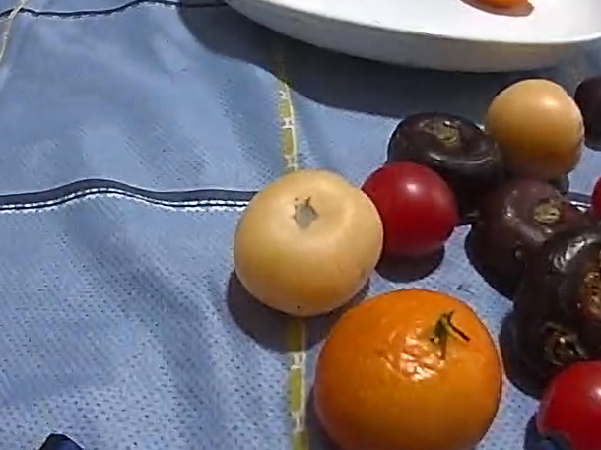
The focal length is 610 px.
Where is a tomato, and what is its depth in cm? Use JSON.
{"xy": [415, 204], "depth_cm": 18.4}
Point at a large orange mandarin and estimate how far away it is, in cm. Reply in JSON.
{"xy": [410, 363], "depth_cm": 13.1}
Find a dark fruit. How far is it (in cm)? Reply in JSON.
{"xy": [519, 217], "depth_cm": 18.7}
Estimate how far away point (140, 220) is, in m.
0.205
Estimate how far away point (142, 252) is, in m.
0.196
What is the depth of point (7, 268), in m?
0.191
